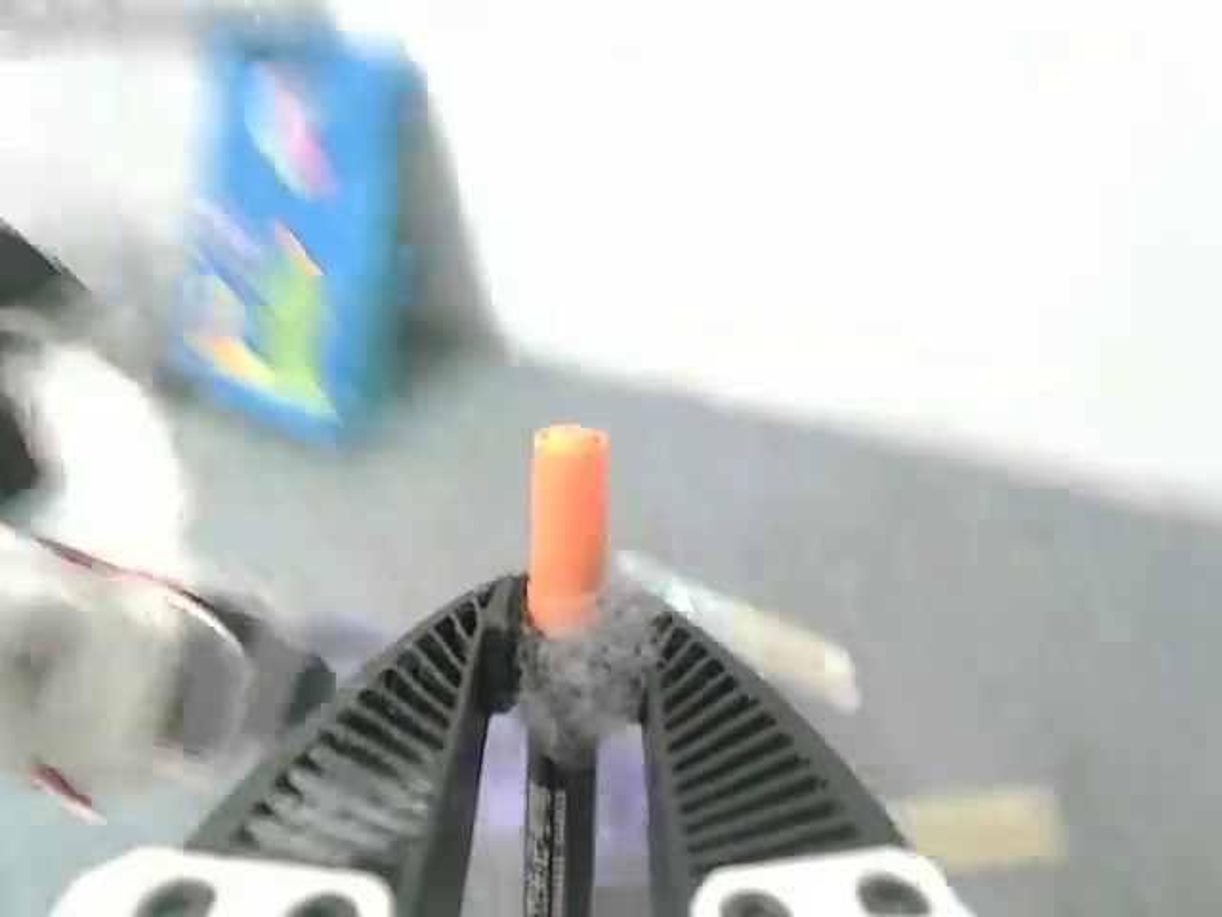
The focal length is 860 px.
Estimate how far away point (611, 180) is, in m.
0.55
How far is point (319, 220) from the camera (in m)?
0.61
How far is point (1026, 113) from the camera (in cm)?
40.7
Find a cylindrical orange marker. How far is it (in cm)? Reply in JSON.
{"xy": [569, 501], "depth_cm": 11.7}
